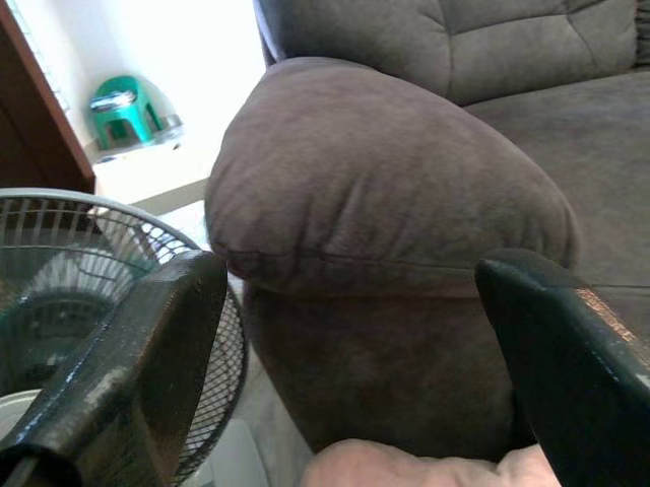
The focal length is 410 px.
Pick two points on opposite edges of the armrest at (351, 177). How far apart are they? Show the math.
Actual span ≈ 23.1 cm
Opposite edges: (211, 177), (547, 177)
Span in pixels = 547 − 211 = 336 px
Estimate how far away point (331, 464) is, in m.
0.363
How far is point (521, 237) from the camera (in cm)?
25.5
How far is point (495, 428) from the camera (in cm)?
39.1
